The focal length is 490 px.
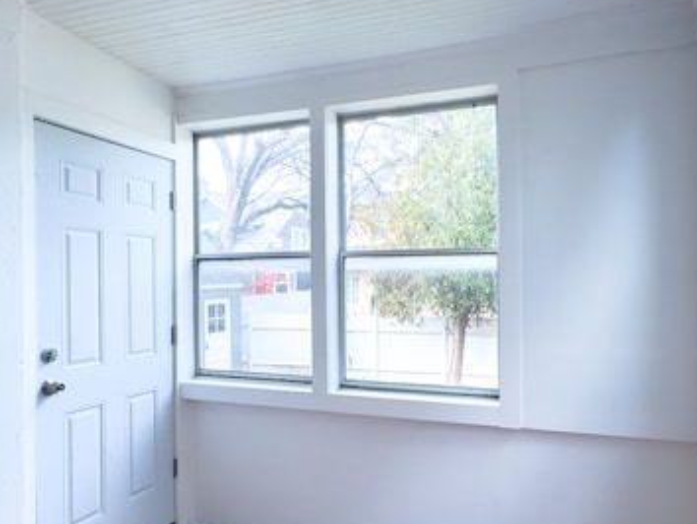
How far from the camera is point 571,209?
2.00 m

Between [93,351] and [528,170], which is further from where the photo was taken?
[93,351]

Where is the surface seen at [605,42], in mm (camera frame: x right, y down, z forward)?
(1075, -906, 1939)

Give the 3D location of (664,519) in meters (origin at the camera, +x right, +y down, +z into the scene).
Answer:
(1.31, 1.06, 1.80)

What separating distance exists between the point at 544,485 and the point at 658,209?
1281 millimetres

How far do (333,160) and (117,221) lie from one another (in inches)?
44.5

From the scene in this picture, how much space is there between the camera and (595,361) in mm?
1928

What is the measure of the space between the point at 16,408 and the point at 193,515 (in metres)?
1.27

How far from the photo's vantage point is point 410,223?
2.48m

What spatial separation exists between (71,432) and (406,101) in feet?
7.31

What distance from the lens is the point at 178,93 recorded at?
3.01 m

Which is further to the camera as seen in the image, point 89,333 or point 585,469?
point 89,333

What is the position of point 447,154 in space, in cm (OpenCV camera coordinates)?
(52, -53, 242)

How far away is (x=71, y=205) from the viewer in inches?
95.7

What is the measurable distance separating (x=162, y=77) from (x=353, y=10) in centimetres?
130

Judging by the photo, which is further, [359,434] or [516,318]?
[359,434]

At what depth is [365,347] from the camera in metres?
2.58

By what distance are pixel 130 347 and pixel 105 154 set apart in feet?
3.21

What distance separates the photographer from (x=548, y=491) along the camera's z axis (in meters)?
2.02

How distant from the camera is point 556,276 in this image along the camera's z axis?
2.02 meters

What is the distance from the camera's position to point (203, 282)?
307cm
